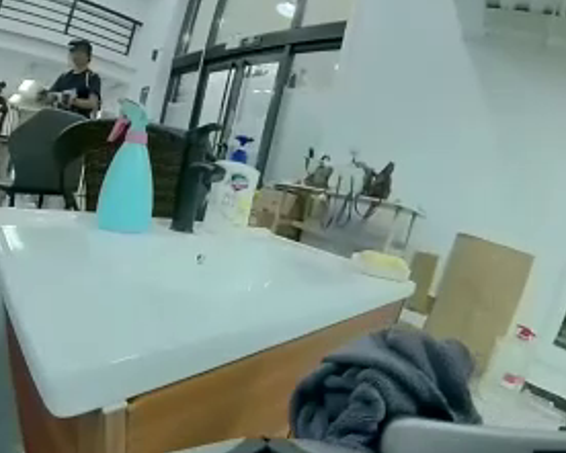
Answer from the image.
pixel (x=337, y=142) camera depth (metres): 2.91
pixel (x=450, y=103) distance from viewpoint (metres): 2.40
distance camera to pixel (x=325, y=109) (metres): 3.34
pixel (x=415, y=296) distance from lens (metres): 2.35
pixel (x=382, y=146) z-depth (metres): 2.68
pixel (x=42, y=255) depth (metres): 0.23
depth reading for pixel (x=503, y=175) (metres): 2.15
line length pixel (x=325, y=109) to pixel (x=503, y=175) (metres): 1.89
